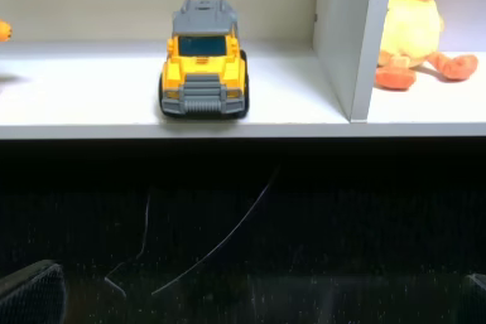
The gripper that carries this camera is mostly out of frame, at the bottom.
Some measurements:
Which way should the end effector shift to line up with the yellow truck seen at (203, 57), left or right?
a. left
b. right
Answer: a
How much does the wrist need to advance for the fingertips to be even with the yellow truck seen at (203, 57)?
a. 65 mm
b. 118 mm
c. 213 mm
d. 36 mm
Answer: c
